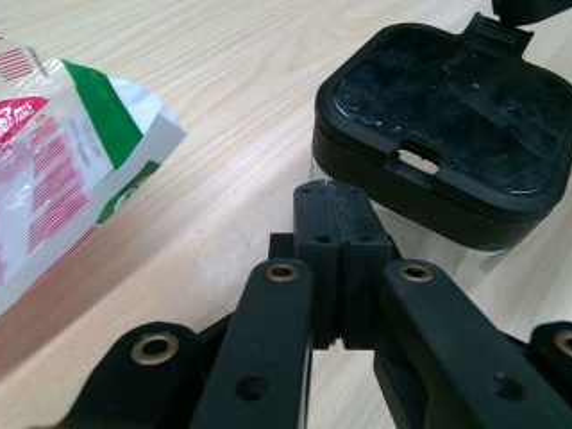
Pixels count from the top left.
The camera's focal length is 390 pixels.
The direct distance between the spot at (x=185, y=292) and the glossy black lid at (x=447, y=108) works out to 12.7 centimetres.
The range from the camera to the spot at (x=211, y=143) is 22.6 centimetres.
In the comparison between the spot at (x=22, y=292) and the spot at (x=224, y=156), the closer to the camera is the spot at (x=22, y=292).
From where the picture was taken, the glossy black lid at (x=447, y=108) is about 11.4 centimetres away.
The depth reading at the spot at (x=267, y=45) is 29.0 centimetres.
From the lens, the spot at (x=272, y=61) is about 27.8 centimetres away.
